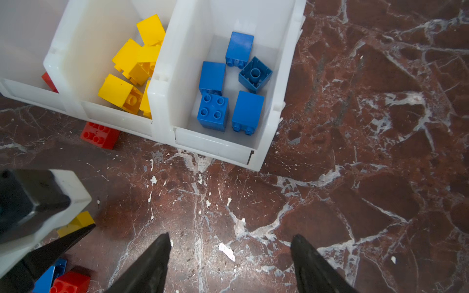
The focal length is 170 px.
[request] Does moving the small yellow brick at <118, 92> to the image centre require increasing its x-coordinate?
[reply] yes
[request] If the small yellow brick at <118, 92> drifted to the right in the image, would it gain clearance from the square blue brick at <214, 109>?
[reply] no
